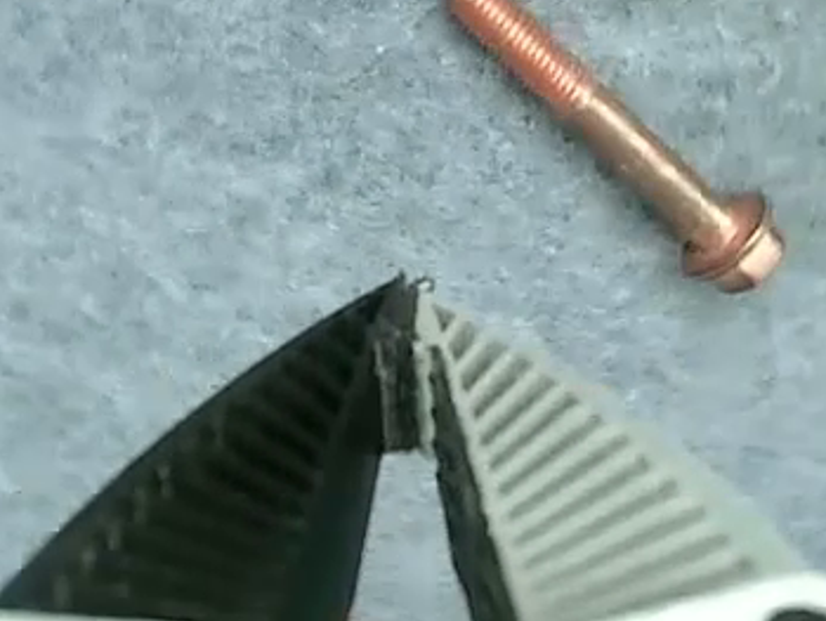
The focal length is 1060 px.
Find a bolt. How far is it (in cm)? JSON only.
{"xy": [735, 246], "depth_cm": 19.2}
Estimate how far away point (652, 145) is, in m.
0.189
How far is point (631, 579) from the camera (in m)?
0.085
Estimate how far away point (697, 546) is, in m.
0.087
